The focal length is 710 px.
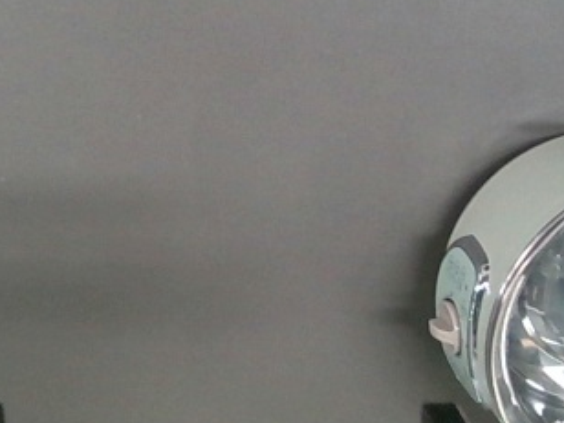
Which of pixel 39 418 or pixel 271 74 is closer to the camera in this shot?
pixel 271 74

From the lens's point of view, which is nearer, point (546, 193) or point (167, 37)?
point (546, 193)

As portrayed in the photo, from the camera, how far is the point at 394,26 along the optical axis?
0.542 meters

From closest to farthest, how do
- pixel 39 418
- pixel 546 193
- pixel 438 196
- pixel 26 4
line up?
pixel 546 193 → pixel 26 4 → pixel 438 196 → pixel 39 418

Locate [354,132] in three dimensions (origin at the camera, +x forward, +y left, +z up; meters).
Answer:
(0.565, -0.057, 0.063)

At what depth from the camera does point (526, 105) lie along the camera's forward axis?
1.850ft

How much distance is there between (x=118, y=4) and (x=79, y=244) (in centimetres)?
19.7

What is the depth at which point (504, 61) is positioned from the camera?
21.77 inches

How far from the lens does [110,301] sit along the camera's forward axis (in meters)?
0.598

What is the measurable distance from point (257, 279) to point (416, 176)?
15.6cm

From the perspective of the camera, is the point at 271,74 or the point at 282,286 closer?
the point at 271,74

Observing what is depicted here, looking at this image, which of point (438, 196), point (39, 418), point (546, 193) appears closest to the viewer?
point (546, 193)

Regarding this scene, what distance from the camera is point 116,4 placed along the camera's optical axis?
529 mm

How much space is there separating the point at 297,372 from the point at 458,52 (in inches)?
11.79

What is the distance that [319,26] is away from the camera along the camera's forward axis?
54.0 centimetres

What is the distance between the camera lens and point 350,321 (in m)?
0.611

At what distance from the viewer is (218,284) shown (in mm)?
597

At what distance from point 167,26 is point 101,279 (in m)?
0.216

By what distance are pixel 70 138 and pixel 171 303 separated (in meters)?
0.161

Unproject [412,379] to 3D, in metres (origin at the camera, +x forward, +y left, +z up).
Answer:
(0.629, -0.113, -0.146)

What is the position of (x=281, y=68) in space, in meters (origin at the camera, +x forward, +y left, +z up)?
(0.548, 0.001, 0.111)

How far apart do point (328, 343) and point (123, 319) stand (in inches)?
6.94

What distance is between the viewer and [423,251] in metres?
0.596
